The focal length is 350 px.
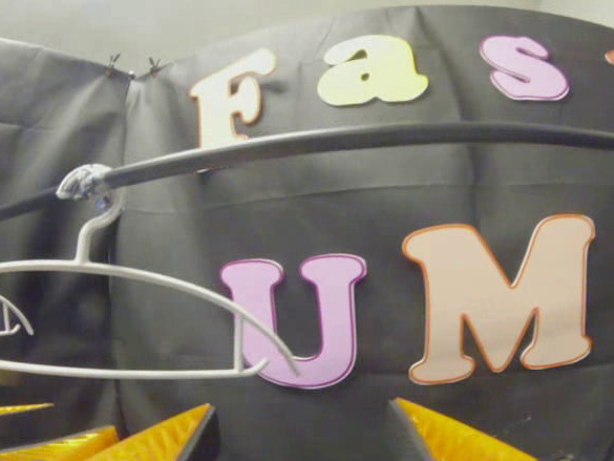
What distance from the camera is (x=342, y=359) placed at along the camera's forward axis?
1.856 feet

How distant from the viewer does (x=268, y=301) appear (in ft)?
2.118

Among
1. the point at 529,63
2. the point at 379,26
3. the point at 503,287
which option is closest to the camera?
the point at 503,287

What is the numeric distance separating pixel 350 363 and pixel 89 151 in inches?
34.48

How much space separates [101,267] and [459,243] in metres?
0.496

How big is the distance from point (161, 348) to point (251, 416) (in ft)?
0.892

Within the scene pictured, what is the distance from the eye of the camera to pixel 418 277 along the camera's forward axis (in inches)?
21.49

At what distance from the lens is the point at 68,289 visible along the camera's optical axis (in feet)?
2.051

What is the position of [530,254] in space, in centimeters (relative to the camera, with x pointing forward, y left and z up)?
(48.2, -38.3, -3.4)

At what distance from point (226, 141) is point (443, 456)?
802 millimetres

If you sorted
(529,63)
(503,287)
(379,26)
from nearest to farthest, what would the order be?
(503,287), (529,63), (379,26)

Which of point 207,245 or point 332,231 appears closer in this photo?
point 332,231

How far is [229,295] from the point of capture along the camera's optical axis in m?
0.680

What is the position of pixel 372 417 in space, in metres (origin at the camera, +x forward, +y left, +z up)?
(0.524, -0.125, -0.389)

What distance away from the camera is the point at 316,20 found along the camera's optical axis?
31.65 inches

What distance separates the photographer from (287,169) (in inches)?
27.00

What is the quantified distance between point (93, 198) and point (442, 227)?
487 millimetres

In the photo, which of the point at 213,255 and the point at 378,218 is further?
the point at 213,255

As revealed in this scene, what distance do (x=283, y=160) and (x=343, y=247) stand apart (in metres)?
0.250

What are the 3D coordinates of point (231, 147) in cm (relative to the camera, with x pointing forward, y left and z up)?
(23.3, 5.4, 6.9)

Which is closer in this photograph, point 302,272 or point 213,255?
point 302,272

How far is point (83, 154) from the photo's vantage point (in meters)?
0.734

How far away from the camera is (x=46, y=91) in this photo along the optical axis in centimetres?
63.3
